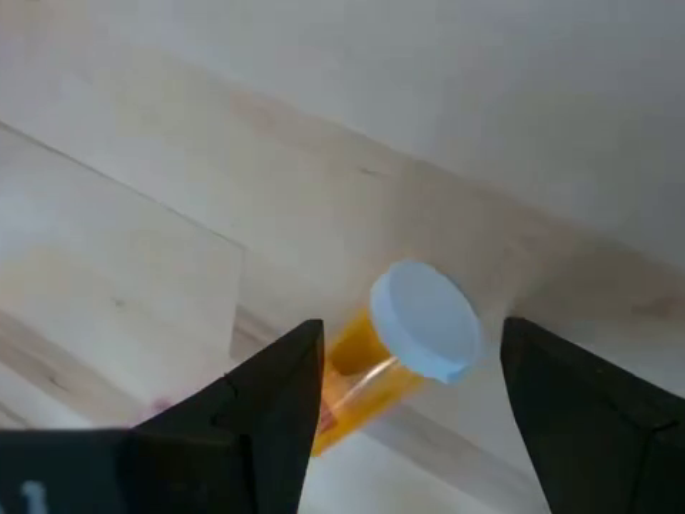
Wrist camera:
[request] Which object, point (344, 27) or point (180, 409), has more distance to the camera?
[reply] point (344, 27)
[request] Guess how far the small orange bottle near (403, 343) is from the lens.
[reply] roughly 0.104 m
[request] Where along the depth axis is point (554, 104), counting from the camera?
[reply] roughly 0.083 m
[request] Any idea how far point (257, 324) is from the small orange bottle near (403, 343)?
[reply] roughly 0.056 m
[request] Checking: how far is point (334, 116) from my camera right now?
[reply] roughly 0.104 m
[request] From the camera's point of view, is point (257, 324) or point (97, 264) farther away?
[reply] point (97, 264)
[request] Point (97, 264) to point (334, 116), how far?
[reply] roughly 0.113 m
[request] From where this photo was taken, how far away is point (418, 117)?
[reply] roughly 0.096 m
